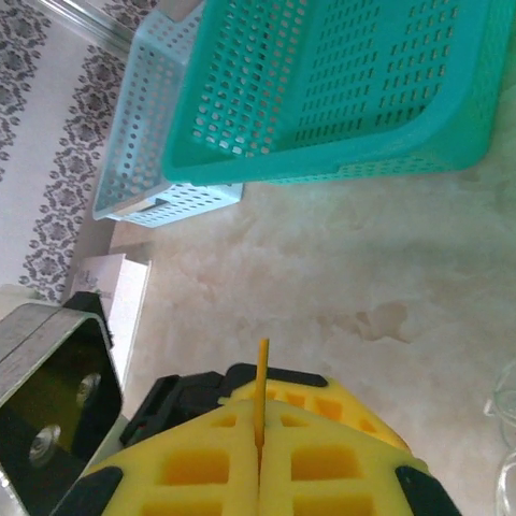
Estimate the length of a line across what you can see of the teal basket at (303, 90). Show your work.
Physical size ≈ 24.3 cm
Opposite edges: (181, 92), (498, 92)
Apparent size = 498 - 181 = 317 px
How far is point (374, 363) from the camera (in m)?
0.284
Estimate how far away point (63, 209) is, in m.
0.708
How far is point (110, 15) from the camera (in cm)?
71.9
